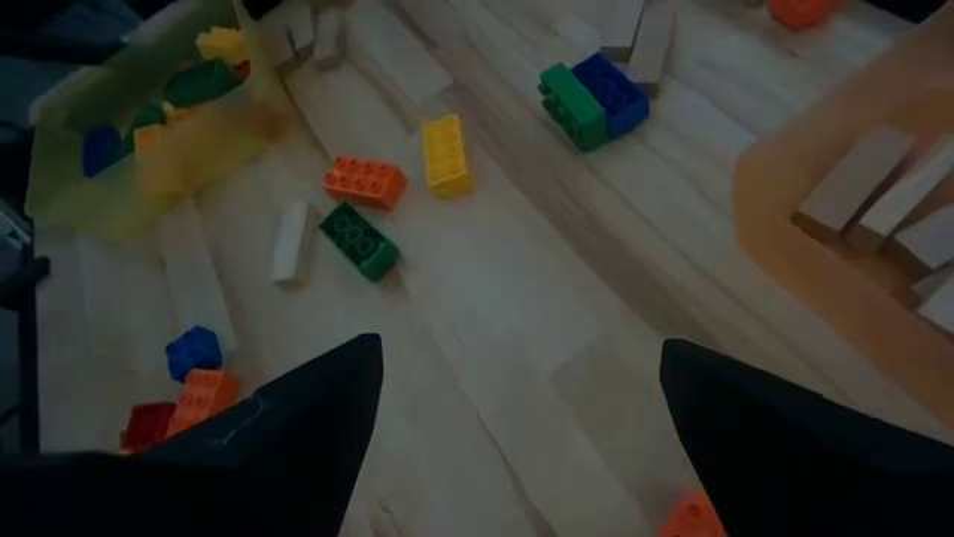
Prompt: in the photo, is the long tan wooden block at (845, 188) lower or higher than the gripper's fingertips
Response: higher

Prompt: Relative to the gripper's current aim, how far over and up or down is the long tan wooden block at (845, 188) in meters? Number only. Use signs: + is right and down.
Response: +0.198, -0.003

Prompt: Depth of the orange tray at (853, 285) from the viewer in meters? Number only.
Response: 0.241

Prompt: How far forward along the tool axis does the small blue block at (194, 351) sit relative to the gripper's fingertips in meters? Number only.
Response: 0.227

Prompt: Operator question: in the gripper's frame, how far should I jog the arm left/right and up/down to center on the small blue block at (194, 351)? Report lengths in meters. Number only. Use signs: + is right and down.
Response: -0.231, +0.131

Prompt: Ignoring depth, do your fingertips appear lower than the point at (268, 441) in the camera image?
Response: no

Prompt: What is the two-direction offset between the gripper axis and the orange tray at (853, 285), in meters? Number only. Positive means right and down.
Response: +0.177, +0.036

